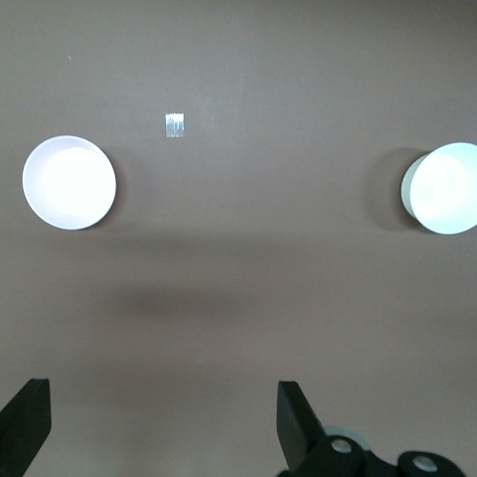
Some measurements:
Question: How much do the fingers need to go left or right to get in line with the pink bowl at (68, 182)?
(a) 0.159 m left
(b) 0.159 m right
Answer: a

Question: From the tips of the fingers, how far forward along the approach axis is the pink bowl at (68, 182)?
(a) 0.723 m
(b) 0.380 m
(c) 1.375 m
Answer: b

